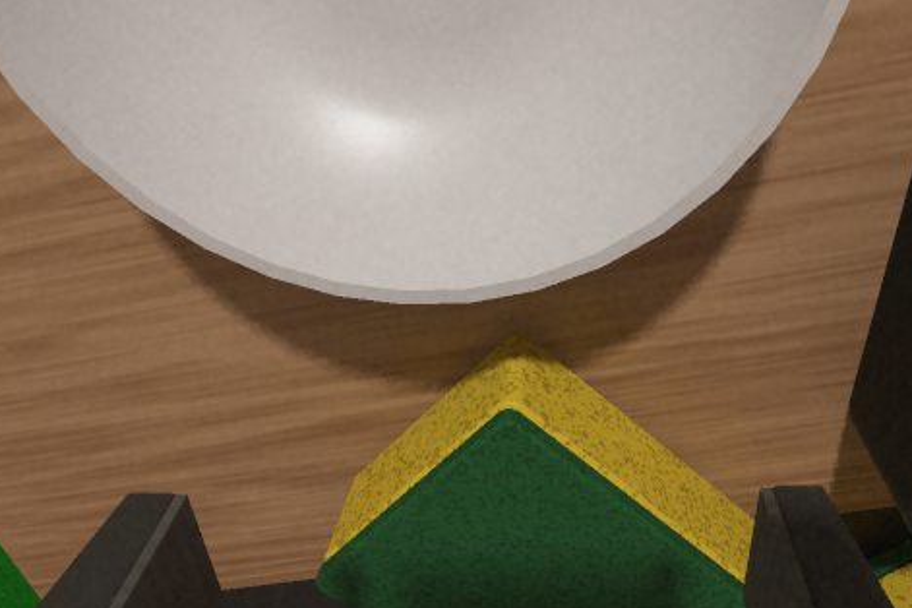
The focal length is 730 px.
**Gripper pointing at the bowl seen at (407,18) with under 2.2 cm of offset from its axis? Write 1 for yes and 0 for no.**
0

**So is the sponge seen at (554,558) left of the fingers, or right of them?**
right

**Say how far the tool tip is from the spot at (845,438). Answer in centimetres.**
approx. 14.4 cm

**wrist camera: gripper needs up or down to point at the sponge seen at (554,558)?**
down

